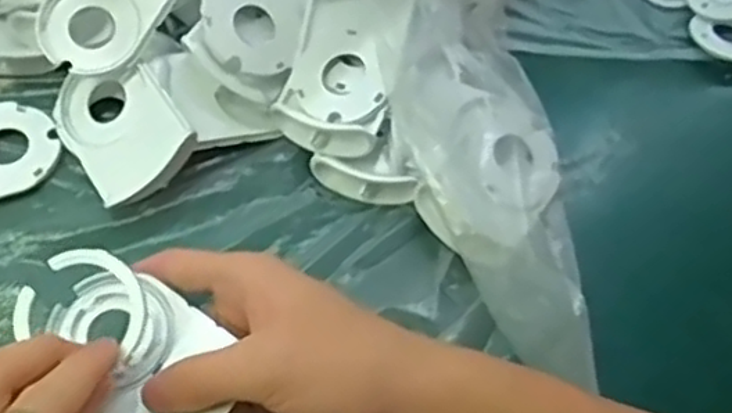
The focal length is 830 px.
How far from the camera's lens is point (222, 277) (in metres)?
0.34

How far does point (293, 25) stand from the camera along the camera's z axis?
446mm

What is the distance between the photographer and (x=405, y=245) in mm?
414

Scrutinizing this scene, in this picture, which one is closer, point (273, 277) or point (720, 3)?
point (273, 277)

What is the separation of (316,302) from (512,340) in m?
0.10

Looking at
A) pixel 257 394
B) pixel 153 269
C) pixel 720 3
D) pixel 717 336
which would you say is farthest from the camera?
pixel 720 3

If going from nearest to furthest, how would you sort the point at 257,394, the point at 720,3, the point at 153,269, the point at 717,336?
the point at 257,394 < the point at 153,269 < the point at 717,336 < the point at 720,3

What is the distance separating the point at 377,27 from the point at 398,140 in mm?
64

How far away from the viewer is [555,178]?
1.421 ft

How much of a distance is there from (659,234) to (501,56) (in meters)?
0.13

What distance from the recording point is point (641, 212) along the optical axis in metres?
0.45

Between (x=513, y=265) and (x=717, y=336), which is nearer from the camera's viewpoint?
(x=513, y=265)

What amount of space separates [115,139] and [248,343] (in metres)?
0.16

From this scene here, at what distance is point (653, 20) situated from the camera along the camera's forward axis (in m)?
0.51

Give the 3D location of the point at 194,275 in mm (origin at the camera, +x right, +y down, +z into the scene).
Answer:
(-72, 29, 350)

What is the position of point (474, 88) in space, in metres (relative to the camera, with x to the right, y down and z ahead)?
(0.058, -0.063, 0.443)

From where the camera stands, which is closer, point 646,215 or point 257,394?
point 257,394

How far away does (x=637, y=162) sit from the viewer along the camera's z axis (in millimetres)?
462

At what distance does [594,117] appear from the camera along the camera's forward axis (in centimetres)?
46.3

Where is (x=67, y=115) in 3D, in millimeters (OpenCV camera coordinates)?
(-157, -48, 436)

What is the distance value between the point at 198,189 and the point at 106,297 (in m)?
0.09

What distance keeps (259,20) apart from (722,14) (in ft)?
0.90

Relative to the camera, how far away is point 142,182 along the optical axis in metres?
0.41
